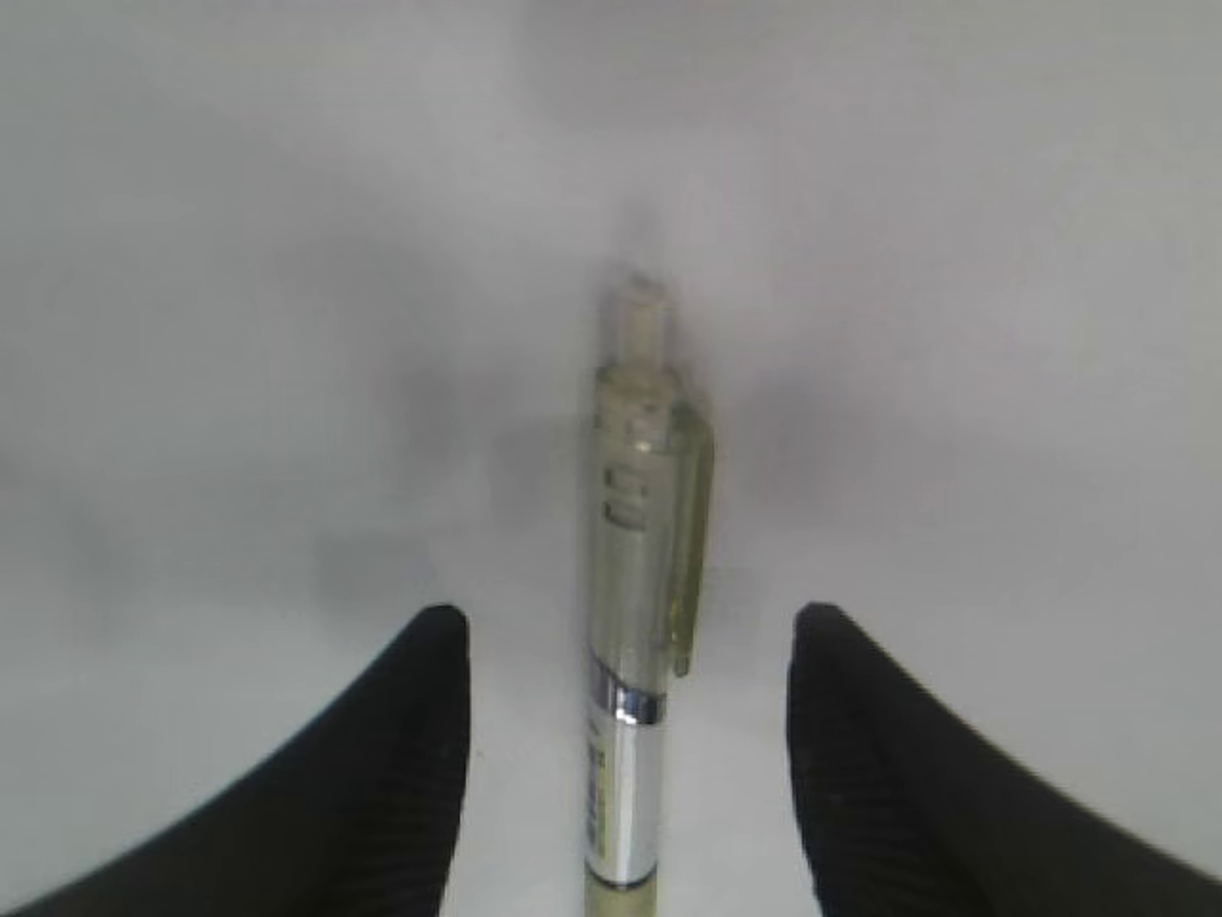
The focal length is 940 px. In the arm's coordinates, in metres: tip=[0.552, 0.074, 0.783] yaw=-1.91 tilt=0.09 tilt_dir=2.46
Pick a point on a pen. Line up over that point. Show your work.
Pen: at (640, 633)
Spot straight below the gripper: (630, 634)
Gap right in the image ~ 0.001 m
Gap up in the image ~ 0.000 m
Image right, in the arm's axes = (cos(yaw), sin(yaw)) = (cos(-1.91), sin(-1.91)) = (-0.333, -0.943)
Image up, in the arm's axes = (-sin(yaw), cos(yaw)) = (0.943, -0.333)
Move = gap right * image right + gap up * image up = 0.001 * (-0.333, -0.943) + 0.000 * (0.943, -0.333) = (0.000, -0.001) m
Target = tip + move = (0.552, 0.074) + (0.000, -0.001) = (0.552, 0.073) m
Length of the move = sqrt(0.000**2 + (-0.001)**2) = 0.001 m
Lined up before the move (within 0.02 m)? 0.001 < 0.02, so yes
